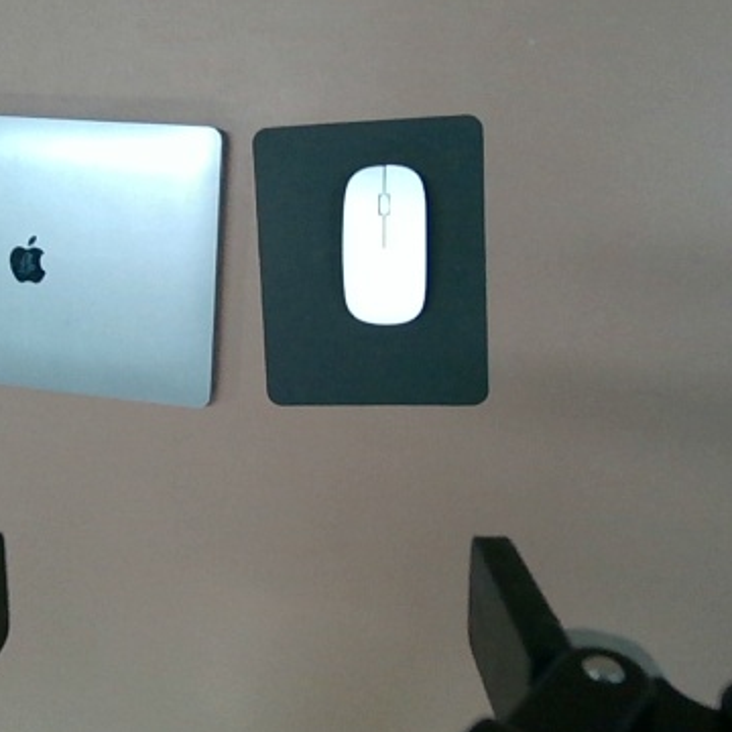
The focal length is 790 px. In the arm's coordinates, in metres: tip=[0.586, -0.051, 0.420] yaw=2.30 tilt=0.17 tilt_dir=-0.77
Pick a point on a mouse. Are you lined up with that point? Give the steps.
Mouse: pixel (383, 194)
Spot straight below the gripper: (369, 307)
Gap right in the image ~ 0.010 m
Gap up in the image ~ 0.081 m
Image right, in the arm's axes = (cos(yaw), sin(yaw)) = (cos(2.30), sin(2.30)) = (-0.666, 0.746)
Image up, in the arm's axes = (-sin(yaw), cos(yaw)) = (-0.746, -0.666)
Move = gap right * image right + gap up * image up = 0.010 * (-0.666, 0.746) + 0.081 * (-0.746, -0.666) = (-0.067, -0.046) m
Goal = tip + move = (0.586, -0.051) + (-0.067, -0.046) = (0.519, -0.097) m
Distance to move = sqrt((-0.067)**2 + (-0.046)**2) = 0.081 m
Lined up (within 0.02 m)? 0.081 >= 0.02, so no
